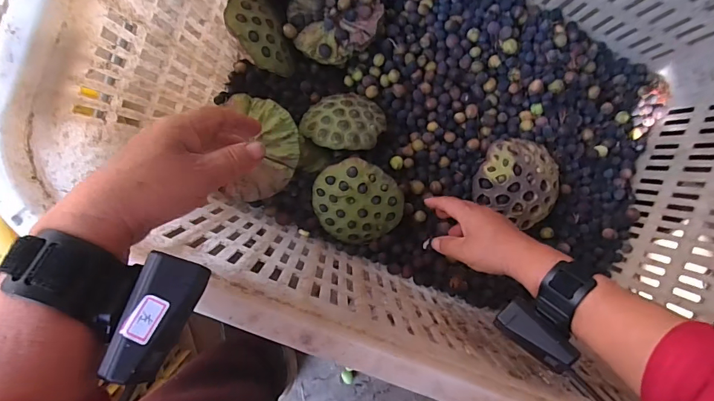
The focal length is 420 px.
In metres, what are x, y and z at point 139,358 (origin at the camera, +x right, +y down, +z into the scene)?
(-0.114, 0.083, 0.219)

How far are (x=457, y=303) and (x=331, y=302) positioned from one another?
0.244 meters

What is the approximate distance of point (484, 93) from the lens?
0.604m

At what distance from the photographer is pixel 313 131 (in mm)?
574

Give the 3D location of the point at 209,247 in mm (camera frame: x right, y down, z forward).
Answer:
(-136, 44, 382)

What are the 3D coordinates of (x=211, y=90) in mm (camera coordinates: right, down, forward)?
(-207, -157, 590)

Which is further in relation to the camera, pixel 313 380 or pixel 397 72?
pixel 313 380

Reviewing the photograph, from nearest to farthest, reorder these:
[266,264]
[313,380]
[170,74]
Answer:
1. [266,264]
2. [170,74]
3. [313,380]

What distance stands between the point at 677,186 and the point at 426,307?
378mm

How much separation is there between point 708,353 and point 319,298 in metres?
0.288

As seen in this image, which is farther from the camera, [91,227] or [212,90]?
[212,90]

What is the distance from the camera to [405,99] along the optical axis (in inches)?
23.96

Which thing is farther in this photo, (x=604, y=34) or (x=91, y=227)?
(x=604, y=34)

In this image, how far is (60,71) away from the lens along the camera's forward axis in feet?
1.086

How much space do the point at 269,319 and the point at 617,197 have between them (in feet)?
1.758

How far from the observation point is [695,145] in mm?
546

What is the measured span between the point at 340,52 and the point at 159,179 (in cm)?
40.2

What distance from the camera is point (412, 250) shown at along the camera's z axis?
22.79 inches

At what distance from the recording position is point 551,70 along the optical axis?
22.54 inches

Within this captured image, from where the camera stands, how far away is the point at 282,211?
57.2cm

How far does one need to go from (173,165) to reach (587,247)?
21.86 inches

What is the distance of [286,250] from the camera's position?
0.482 m

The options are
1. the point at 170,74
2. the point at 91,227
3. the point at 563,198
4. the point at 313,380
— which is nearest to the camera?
the point at 91,227
